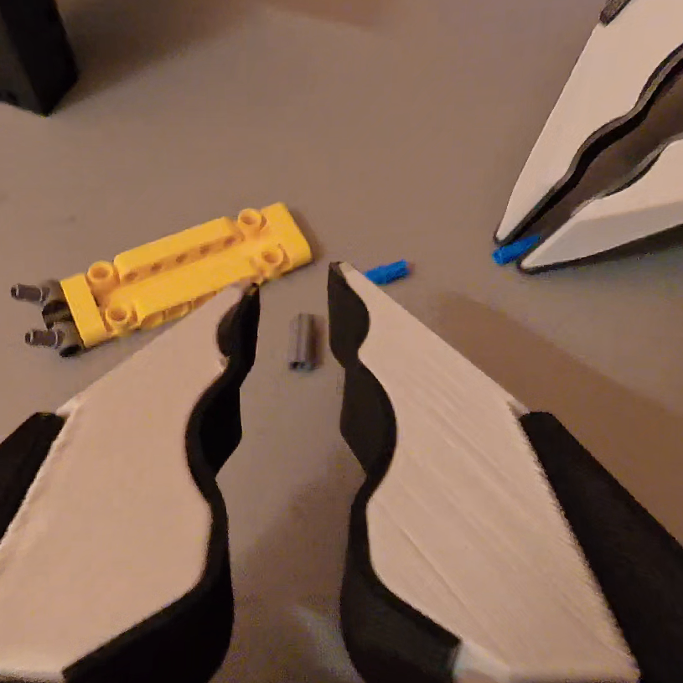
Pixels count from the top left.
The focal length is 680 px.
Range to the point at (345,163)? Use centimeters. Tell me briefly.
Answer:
About 23.5 cm from the camera.
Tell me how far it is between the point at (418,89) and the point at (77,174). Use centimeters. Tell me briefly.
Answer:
That's roughly 12.8 cm.
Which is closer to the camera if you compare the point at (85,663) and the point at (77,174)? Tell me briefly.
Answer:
Closer: the point at (85,663)
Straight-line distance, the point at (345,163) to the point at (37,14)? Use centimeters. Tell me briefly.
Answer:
Somewhere around 11.2 cm.
